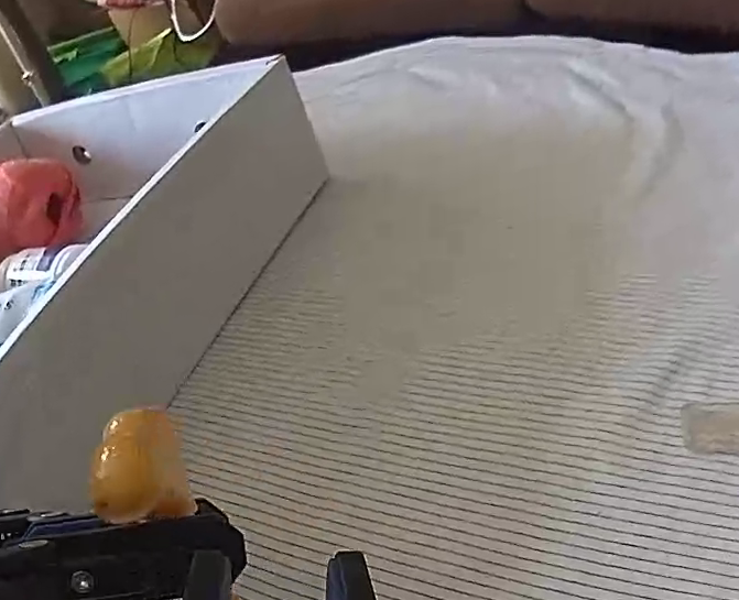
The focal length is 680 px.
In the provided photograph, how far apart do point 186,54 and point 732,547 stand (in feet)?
4.874

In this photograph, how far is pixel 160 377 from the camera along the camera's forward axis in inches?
13.49

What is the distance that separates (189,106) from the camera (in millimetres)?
477

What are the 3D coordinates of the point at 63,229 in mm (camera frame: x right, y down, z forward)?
(-240, -62, 503)

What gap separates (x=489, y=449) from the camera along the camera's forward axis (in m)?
0.279

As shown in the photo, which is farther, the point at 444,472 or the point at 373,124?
the point at 373,124

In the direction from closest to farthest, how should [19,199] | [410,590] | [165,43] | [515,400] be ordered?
1. [410,590]
2. [515,400]
3. [19,199]
4. [165,43]

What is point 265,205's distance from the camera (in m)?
0.424

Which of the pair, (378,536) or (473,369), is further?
(473,369)

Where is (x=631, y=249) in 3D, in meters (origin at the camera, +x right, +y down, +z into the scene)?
(0.144, -0.031, 0.354)

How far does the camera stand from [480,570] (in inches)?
9.32

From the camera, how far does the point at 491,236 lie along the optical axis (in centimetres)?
39.4

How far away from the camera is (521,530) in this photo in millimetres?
246

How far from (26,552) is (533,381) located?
0.233 metres

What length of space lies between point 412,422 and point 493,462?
0.149ft

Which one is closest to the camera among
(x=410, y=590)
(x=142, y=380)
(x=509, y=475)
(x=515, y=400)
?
(x=410, y=590)

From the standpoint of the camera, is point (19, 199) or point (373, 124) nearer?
point (19, 199)

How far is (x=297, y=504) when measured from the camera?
281 millimetres

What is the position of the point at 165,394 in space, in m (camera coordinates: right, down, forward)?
(-0.108, 0.049, 0.347)

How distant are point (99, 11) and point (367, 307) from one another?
1811mm

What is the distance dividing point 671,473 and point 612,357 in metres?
0.069

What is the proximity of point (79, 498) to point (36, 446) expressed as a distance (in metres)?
0.039

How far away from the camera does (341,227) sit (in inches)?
17.35
